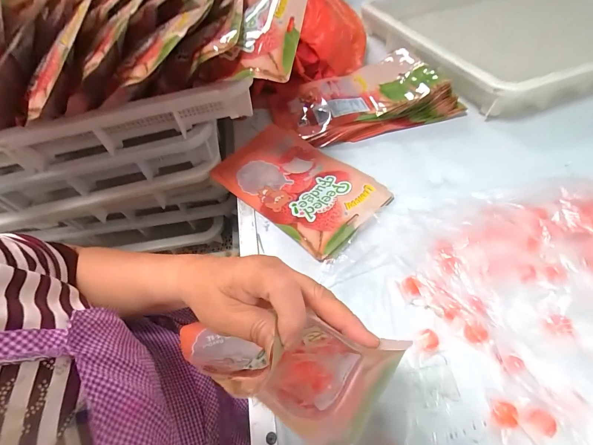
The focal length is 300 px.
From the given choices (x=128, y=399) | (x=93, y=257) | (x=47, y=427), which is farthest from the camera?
(x=93, y=257)

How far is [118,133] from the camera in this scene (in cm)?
41.3

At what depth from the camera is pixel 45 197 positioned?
453 millimetres

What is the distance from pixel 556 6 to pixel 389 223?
669 millimetres

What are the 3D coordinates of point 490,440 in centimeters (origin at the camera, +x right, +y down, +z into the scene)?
(17.7, 19.9, 27.1)

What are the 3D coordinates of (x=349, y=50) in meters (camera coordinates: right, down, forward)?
(0.107, -0.348, 0.603)

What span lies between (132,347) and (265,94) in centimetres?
55.3

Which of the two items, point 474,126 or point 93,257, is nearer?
point 93,257

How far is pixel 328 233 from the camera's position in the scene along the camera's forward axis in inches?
15.79

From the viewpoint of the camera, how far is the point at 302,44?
1.825 ft

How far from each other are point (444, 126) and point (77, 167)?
1.920 ft

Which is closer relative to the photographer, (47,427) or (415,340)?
(47,427)

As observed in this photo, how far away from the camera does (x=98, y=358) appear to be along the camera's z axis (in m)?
0.206

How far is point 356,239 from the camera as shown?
1.305ft

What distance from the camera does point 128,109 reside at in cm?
36.3

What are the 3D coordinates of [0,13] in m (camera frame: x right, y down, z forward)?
(-0.355, -0.250, 0.356)

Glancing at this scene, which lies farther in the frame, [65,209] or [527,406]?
[65,209]

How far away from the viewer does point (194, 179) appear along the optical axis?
0.482 metres

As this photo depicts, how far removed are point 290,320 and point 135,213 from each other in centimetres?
51.1

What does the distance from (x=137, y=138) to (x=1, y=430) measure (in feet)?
1.182

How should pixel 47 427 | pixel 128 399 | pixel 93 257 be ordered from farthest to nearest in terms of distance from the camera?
pixel 93 257 → pixel 128 399 → pixel 47 427

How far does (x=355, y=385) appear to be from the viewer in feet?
0.674

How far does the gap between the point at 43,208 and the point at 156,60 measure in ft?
1.034
